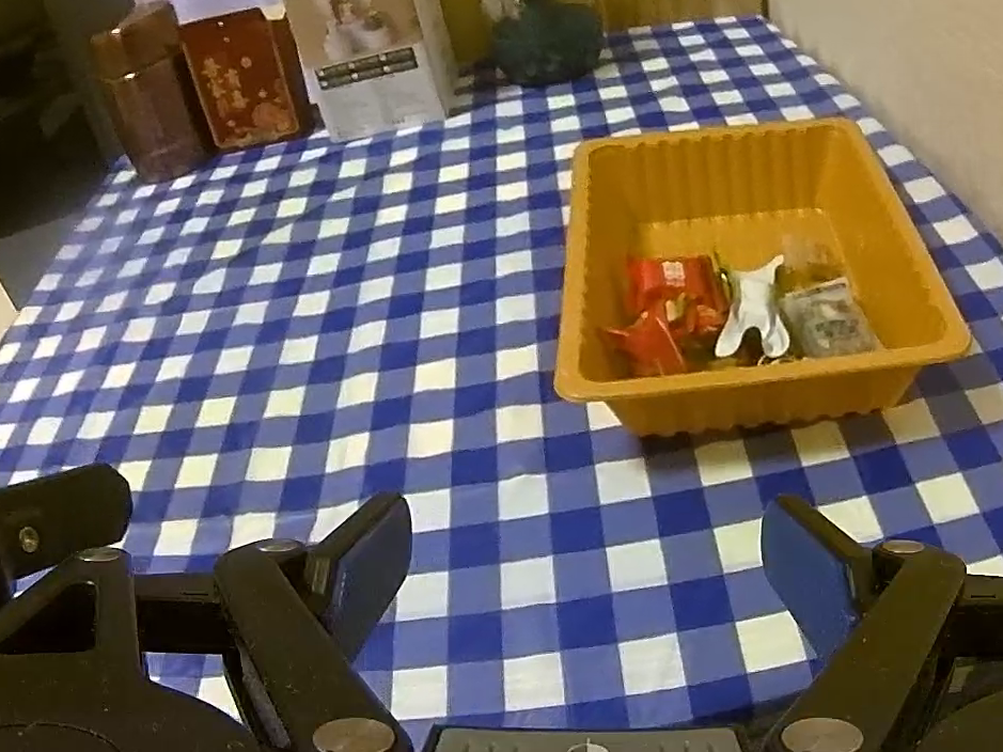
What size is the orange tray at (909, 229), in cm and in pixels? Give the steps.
Real size ≈ 21.5 cm
Edges: (562, 295), (932, 261)
Size in the image = √((932 − 562)² + (295 − 261)²) = 372 px
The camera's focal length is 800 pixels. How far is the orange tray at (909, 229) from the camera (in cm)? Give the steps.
Distance from the camera = focal length × real size / size in the image = 800 × 21.5 / 372 = 46.2 cm
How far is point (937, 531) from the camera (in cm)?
36.4
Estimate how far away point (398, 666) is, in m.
0.35
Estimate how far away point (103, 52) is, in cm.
74.1
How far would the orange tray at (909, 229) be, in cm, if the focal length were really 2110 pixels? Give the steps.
Distance from the camera = focal length × real size / size in the image = 2110 × 21.5 / 372 = 121.9 cm
